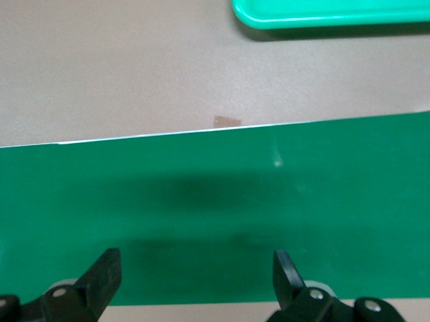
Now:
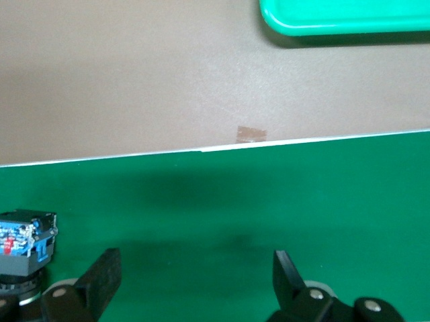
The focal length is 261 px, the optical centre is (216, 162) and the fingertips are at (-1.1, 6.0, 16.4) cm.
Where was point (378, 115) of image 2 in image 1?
[349, 105]
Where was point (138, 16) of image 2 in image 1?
[123, 13]
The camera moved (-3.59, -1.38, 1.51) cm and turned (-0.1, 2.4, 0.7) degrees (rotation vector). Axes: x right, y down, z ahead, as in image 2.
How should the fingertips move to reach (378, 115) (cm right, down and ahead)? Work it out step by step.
In image 1: (349, 105)
Lens distortion: small
Without the rotation = (349, 105) rotated by (0.1, -2.4, -0.7) degrees = (335, 104)
Parallax in x = 335 - 378 = -43 px
Pixels from centre = 335 - 216 = 119 px
Depth = (focal length * move right - pixels from centre * move ahead) / parallax = (261 * (-3.59) - 119 * 1.51) / (-43) = (-936.99 - 179.69) / (-43) = -1116.68 / (-43) = 26.0 cm
Right of the camera ~ 16.3 cm
Down from the camera ~ -4.7 cm
From the fingertips = (right, down, depth) - fingertips = (16.3, -4.7, 26.0) - (-1.1, 6.0, 16.4) = (17.4, -10.7, 9.6) cm
If I closed now, would that point be between the fingertips? no
